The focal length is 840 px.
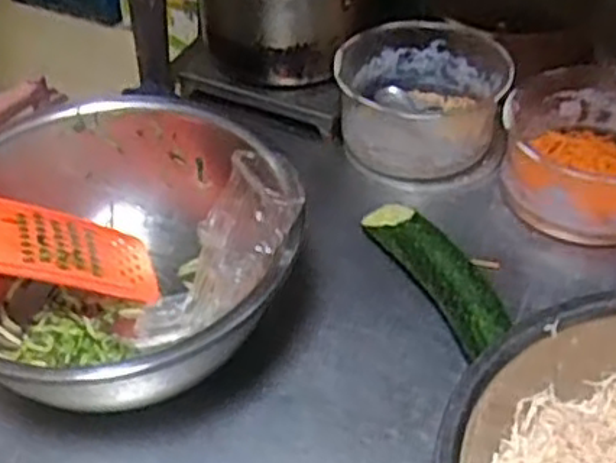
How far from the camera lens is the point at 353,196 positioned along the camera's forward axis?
0.875 meters

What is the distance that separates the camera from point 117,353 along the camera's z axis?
70.1 cm

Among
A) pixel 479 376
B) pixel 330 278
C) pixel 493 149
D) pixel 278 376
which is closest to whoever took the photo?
pixel 479 376

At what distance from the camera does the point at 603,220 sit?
81.3 centimetres

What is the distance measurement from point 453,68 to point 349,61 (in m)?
0.124

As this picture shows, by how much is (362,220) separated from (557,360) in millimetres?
284

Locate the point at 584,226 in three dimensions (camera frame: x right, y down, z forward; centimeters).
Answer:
(25.7, -0.4, 82.0)

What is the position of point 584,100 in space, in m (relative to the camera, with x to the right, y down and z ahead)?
(0.278, -0.132, 0.892)

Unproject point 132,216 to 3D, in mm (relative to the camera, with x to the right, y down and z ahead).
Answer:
(-178, -15, 835)

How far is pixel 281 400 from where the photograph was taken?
0.689m

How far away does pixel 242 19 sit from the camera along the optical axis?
0.900m

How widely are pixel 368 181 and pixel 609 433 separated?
358 mm

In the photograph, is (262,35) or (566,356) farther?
(262,35)

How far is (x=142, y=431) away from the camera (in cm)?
67.1

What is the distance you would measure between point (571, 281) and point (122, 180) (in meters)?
0.449

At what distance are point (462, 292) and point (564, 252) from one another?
5.97 inches

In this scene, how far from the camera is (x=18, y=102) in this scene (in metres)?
1.040

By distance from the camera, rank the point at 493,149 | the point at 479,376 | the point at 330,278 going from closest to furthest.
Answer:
the point at 479,376 < the point at 330,278 < the point at 493,149

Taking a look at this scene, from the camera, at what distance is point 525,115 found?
89.1cm

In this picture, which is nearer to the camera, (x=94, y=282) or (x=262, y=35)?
(x=94, y=282)

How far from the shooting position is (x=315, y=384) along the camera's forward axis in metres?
0.711

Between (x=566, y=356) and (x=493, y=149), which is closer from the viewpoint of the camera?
(x=566, y=356)

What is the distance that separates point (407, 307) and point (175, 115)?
0.281 m
